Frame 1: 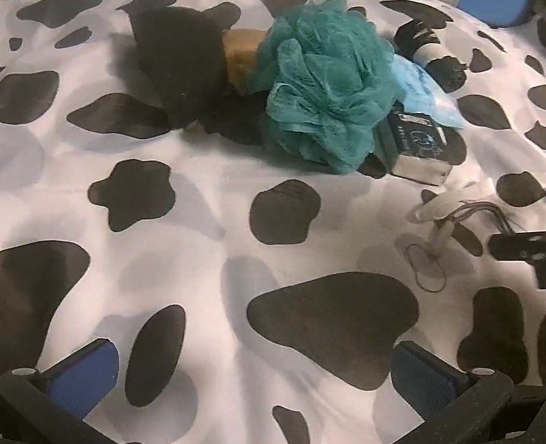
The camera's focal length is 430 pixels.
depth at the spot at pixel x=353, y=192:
31.7cm.
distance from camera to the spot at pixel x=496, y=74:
45.0cm.
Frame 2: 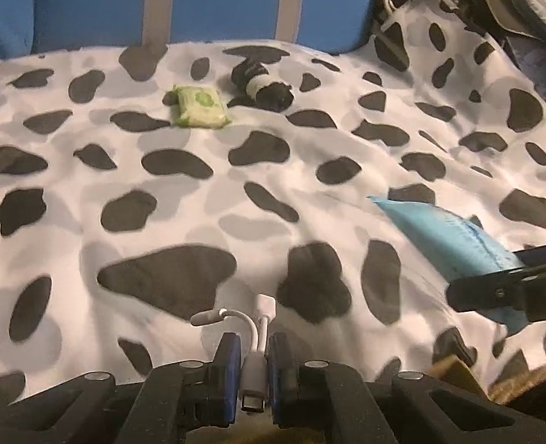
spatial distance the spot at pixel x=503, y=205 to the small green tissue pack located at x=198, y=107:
39.5cm.
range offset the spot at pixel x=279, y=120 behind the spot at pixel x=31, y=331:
27.6cm.
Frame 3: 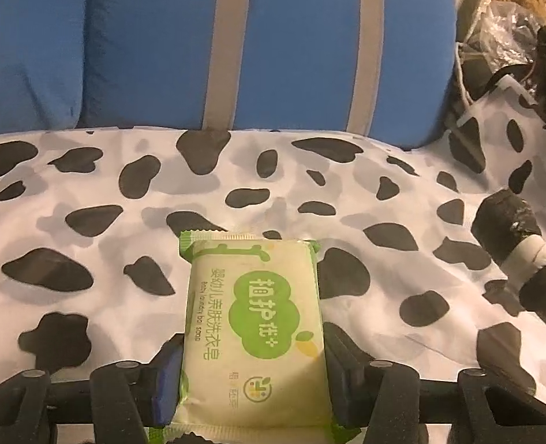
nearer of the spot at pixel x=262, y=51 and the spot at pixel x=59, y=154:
The spot at pixel x=59, y=154.
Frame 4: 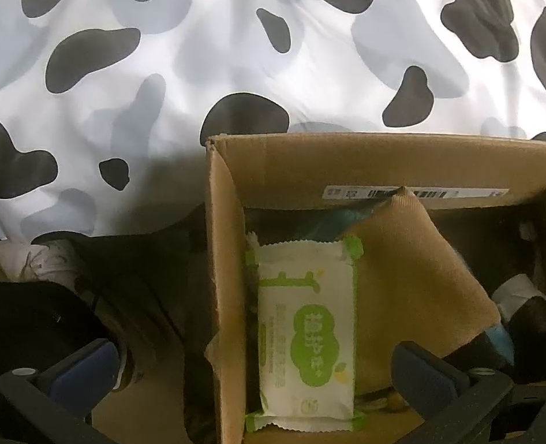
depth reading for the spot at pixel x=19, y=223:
27.2cm.
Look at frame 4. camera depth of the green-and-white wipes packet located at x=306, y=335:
21.7cm.
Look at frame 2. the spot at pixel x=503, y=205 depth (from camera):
48.1cm.
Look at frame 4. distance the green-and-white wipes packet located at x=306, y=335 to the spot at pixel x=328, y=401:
3.8cm.
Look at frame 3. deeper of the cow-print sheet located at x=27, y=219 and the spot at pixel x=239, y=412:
The cow-print sheet located at x=27, y=219.
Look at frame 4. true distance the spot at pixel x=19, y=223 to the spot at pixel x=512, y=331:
36.5cm.
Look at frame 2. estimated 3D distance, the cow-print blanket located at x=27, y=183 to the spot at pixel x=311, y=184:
28.7cm.
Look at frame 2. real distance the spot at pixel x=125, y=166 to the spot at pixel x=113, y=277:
15.5cm.
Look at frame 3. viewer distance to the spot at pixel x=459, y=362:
34.6cm.
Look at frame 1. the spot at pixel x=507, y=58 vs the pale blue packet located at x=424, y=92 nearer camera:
The pale blue packet located at x=424, y=92.
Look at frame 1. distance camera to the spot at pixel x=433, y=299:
26.9cm.
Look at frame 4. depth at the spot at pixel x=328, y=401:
20.9cm.
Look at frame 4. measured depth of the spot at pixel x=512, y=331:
26.8cm.
